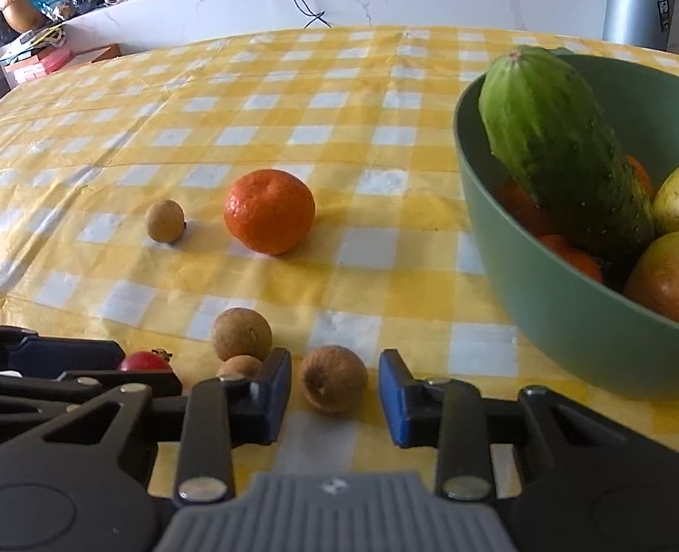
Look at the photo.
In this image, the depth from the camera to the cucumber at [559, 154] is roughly 4.1 in.
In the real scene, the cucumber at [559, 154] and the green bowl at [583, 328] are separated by 2.1 in, point to point.
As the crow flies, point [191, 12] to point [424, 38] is 62.3 in.
